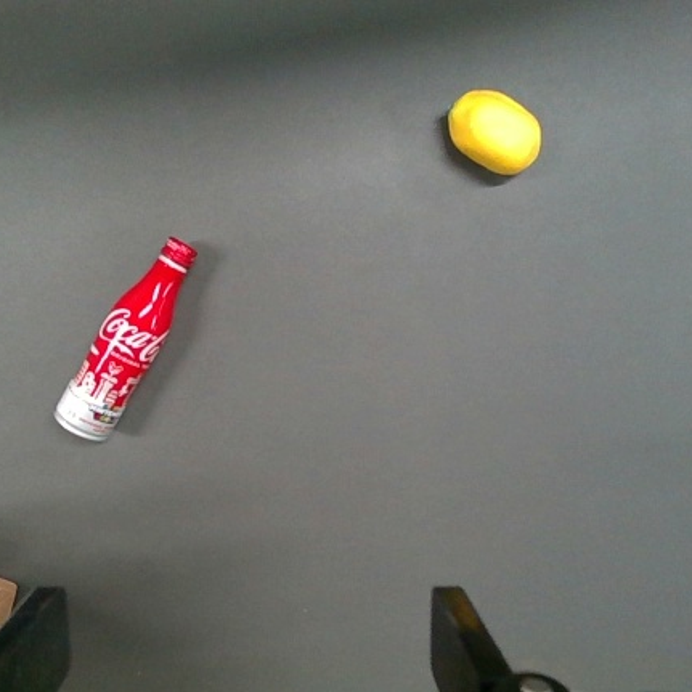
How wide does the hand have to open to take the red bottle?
5.2 centimetres
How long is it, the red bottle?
19.1 centimetres
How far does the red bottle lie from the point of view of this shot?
51.4 centimetres
